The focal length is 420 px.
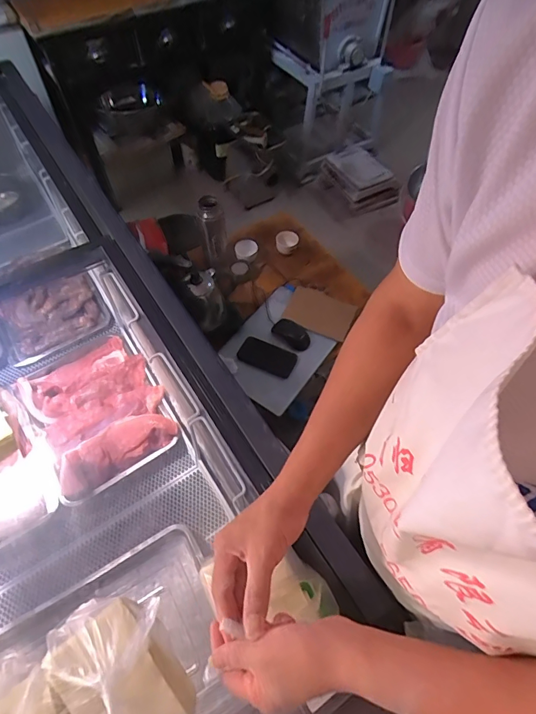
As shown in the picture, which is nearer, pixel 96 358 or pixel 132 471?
pixel 132 471

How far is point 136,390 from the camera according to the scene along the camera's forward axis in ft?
3.492

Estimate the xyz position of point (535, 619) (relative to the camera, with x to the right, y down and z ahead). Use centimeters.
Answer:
(16.5, 16.2, 25.8)

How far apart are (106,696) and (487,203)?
568 millimetres

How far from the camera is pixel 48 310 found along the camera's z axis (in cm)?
125.4

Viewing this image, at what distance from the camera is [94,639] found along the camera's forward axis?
47.9 cm

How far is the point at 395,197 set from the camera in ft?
8.160

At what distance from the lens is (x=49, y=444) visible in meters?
0.988

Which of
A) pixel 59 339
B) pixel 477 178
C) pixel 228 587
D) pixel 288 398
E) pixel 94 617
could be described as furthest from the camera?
pixel 59 339

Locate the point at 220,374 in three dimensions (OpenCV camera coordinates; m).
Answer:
(-0.087, 0.031, 0.757)

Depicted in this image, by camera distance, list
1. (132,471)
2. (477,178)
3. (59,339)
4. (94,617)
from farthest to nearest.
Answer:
(59,339) > (132,471) > (94,617) > (477,178)

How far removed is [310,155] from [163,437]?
222.2cm

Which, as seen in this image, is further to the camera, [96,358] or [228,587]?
[96,358]

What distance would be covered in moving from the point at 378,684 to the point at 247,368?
0.840m

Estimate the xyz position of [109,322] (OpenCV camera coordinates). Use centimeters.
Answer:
(-47.5, -10.5, 125.2)

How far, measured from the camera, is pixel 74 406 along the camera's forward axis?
1.030 m

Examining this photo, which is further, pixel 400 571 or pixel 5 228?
pixel 5 228

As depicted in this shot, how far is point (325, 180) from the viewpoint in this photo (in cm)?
264.2

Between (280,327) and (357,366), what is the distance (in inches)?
30.36

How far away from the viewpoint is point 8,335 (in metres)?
1.176

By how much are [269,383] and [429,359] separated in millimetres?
794

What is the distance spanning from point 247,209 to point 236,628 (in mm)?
2307

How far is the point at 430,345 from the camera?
318mm
